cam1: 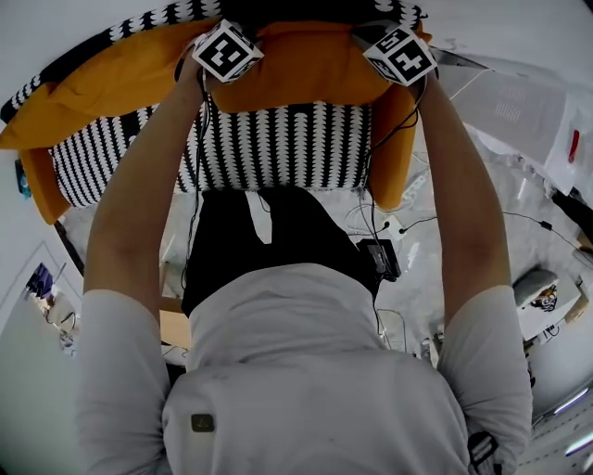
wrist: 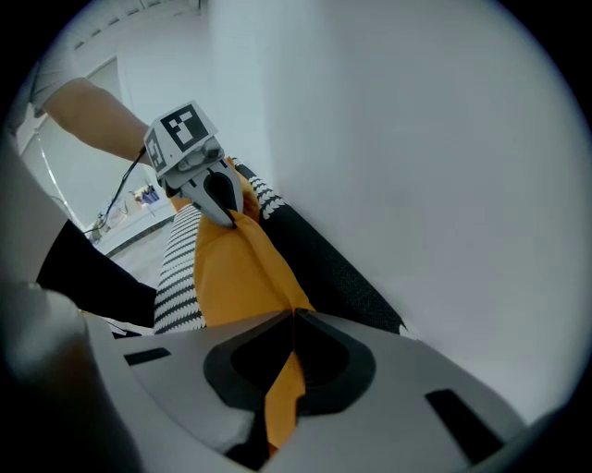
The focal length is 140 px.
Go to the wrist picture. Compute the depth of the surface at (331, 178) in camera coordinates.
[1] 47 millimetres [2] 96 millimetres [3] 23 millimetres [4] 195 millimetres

[4] 195 millimetres

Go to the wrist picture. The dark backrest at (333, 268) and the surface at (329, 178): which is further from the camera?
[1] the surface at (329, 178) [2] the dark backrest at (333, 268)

[2] the dark backrest at (333, 268)

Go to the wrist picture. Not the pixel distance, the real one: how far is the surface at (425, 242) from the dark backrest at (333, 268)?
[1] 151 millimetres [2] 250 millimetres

[1] 151 millimetres

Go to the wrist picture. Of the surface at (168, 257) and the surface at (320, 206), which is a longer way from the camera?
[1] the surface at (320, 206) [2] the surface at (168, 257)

[2] the surface at (168, 257)

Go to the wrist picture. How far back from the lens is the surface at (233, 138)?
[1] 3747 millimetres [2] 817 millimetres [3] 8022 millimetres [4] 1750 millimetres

[2] 817 millimetres

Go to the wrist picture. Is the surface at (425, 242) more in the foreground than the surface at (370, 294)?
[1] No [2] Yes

[2] Yes

